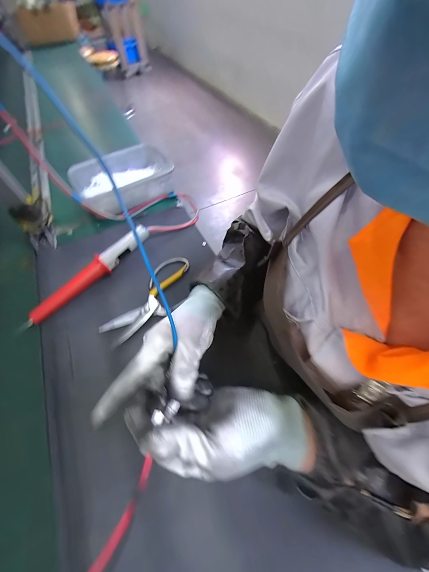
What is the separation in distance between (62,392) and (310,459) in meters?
0.305

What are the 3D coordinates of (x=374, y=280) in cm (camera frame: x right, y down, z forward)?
(11.4, -0.4, 16.0)

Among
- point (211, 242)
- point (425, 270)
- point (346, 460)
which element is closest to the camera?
point (425, 270)

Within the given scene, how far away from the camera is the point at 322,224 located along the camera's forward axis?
186mm

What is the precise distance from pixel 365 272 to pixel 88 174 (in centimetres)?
64.7

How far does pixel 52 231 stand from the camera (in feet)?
1.709

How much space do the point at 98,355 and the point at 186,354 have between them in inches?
7.61

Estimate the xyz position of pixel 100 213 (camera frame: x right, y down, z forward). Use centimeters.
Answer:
(-25.0, -16.0, 49.5)

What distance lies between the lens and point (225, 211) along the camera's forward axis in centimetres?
160.8

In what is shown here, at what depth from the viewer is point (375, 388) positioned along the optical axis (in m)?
0.166

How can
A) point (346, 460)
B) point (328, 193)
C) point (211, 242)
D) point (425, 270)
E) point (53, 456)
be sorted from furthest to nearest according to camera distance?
point (211, 242), point (53, 456), point (346, 460), point (328, 193), point (425, 270)

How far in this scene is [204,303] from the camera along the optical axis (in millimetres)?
275

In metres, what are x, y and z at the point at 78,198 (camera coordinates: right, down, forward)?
(-0.277, -0.179, 0.459)

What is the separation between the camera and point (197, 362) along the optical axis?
0.233 meters

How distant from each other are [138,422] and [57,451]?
0.574 feet

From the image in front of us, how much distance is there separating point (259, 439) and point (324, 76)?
29.9cm

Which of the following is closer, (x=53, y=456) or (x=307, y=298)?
(x=307, y=298)

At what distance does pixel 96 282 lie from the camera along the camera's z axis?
42.4 cm

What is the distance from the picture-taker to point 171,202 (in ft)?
1.854

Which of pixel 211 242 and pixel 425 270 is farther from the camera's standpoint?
pixel 211 242

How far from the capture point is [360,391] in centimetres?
17.1

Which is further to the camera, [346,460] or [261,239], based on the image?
[261,239]

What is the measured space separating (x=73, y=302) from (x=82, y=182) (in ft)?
1.138
